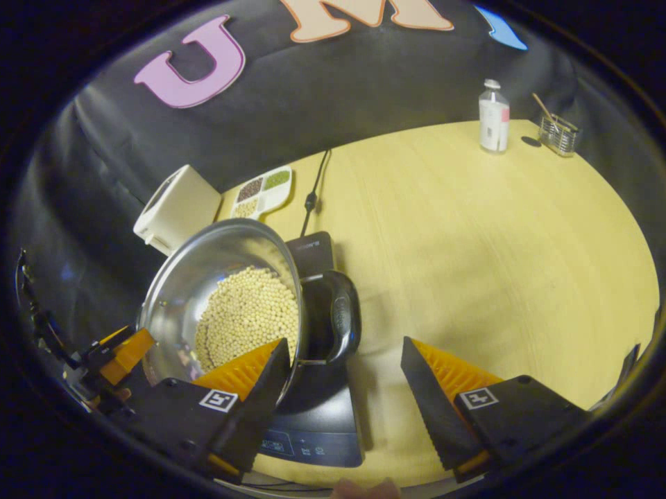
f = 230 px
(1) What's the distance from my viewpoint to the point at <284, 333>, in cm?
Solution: About 21.3 centimetres
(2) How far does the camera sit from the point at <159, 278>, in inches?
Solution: About 9.7 inches
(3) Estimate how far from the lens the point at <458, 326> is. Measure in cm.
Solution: About 21.8 centimetres
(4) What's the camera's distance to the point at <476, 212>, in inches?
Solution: About 11.4 inches
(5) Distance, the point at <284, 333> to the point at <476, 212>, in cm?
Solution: About 32.8 centimetres
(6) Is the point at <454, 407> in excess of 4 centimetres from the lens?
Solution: Yes
